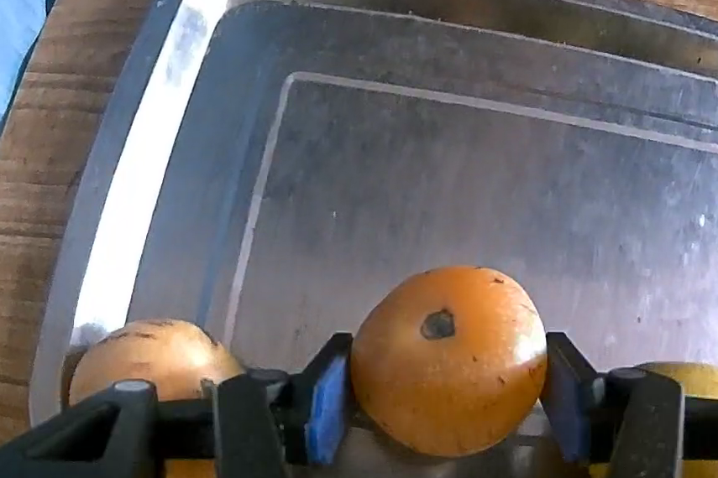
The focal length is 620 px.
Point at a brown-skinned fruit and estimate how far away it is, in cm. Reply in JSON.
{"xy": [149, 363], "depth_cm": 12.6}
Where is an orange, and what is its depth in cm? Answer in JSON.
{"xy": [448, 361], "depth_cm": 12.7}
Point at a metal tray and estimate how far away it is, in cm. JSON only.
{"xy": [123, 153], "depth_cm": 17.6}
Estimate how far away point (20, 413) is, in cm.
15.1
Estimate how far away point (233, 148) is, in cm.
19.7
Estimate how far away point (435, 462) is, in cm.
16.6
